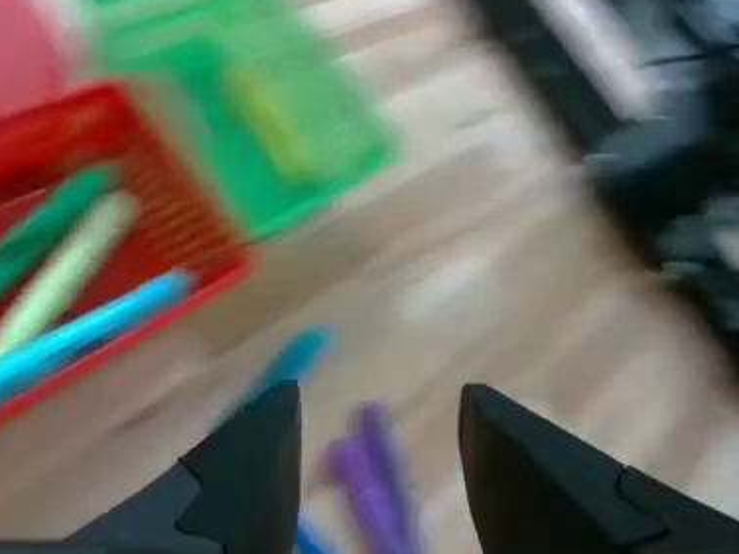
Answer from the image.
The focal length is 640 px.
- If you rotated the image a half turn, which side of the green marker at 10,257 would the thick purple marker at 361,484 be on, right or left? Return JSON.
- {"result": "left"}
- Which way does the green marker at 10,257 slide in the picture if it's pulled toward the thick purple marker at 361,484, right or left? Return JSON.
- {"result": "right"}
